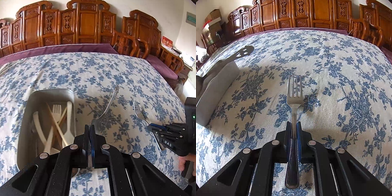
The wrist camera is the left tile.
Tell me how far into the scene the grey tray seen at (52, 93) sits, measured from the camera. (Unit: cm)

23.9 cm

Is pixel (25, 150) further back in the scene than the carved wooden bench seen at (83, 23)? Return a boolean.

False

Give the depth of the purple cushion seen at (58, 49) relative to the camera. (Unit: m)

0.846 m

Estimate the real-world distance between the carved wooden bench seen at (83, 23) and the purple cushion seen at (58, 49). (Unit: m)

0.465 m

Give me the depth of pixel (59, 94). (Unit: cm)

24.7 cm

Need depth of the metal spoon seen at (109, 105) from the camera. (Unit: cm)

28.6 cm

